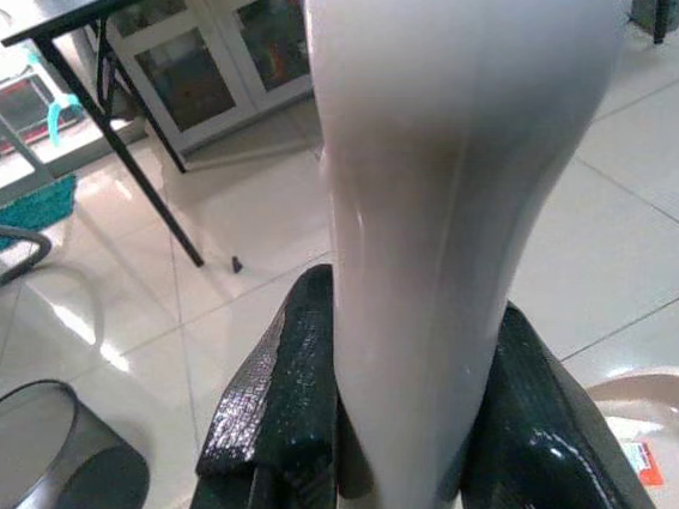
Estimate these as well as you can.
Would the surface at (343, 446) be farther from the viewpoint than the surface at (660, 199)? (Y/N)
N.
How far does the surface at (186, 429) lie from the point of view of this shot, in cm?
101.4 cm.
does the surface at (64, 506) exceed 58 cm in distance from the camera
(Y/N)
Y.
